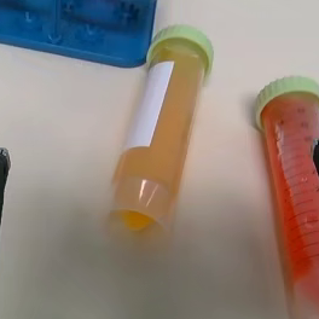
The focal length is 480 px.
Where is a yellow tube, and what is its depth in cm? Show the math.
Pixel: (156, 139)
Edges: (132, 121), (190, 136)
Size in the image = sqrt((190 - 132)^2 + (136 - 121)^2) = 60 px
Real size ≈ 2.5 cm
Distance = focal length * real size / size in the image = 480 * 2.5 / 60 = 20.0 cm
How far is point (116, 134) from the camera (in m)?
0.224
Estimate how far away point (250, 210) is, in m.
0.207
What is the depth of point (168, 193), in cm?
18.3
